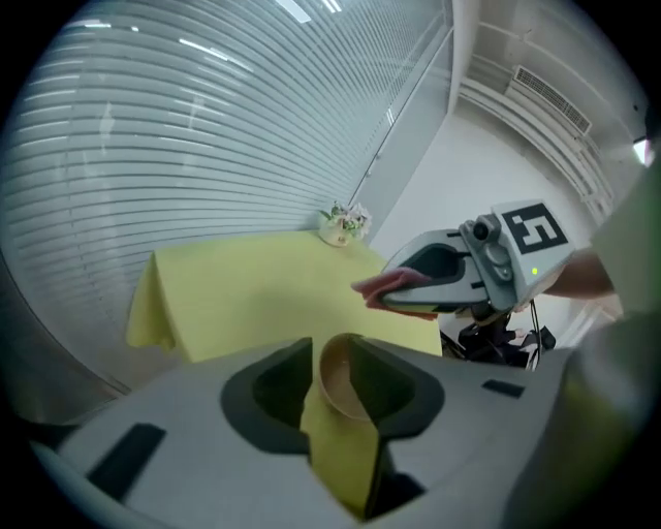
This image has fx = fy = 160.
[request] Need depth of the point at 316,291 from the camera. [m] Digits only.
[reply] 0.343
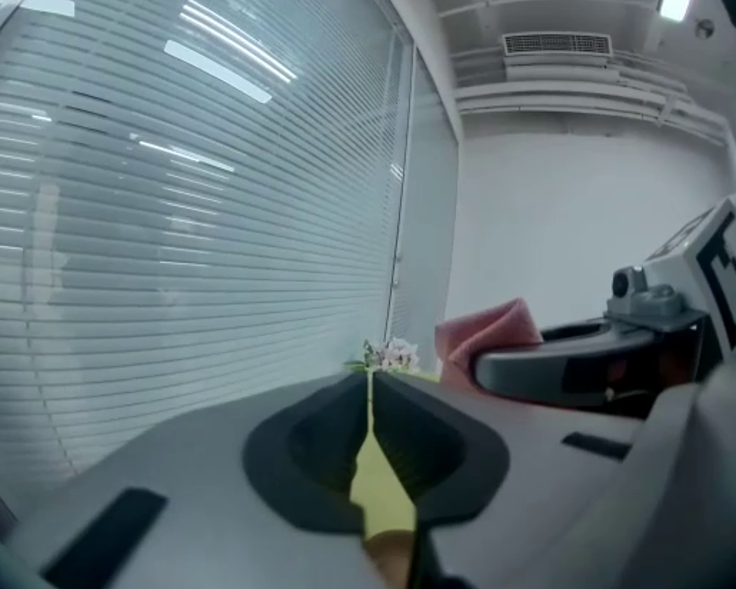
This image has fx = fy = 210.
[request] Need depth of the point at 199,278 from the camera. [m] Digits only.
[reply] 0.295
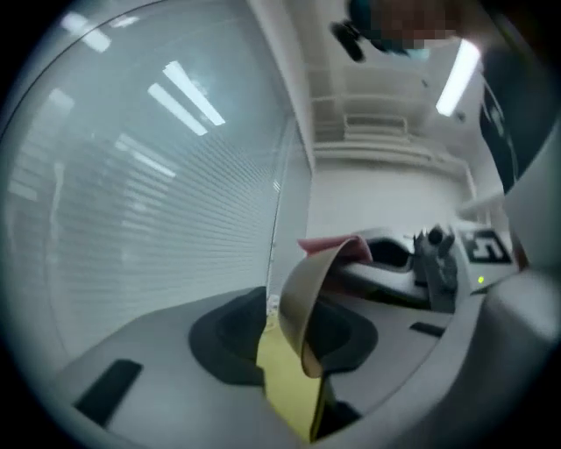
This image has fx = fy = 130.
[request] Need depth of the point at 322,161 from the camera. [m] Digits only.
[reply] 2.148
